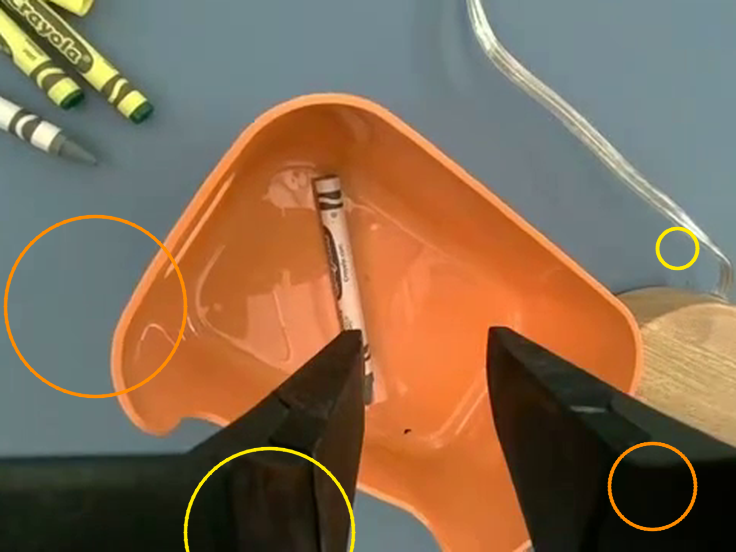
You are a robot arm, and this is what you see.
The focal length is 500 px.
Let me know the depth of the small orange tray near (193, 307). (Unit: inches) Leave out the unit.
7.0
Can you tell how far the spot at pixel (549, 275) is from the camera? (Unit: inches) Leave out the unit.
7.0
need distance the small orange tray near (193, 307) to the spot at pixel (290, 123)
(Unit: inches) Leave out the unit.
3.1
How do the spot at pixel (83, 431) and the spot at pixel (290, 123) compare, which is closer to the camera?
spot at pixel (290, 123)
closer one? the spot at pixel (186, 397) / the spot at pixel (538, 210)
spot at pixel (186, 397)
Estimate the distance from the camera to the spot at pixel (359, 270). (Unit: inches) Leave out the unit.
7.7
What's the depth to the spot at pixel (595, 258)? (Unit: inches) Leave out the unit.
9.0
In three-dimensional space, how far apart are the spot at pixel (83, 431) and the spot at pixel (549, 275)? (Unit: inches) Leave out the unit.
6.9
